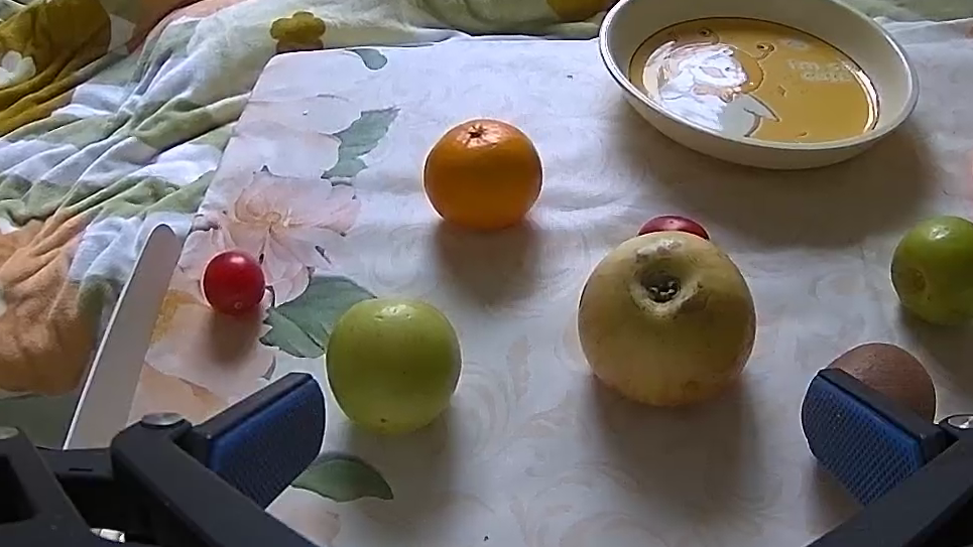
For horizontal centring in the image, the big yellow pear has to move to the left.
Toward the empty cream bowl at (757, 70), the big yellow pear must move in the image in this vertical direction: up.
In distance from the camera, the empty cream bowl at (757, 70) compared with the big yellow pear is farther.
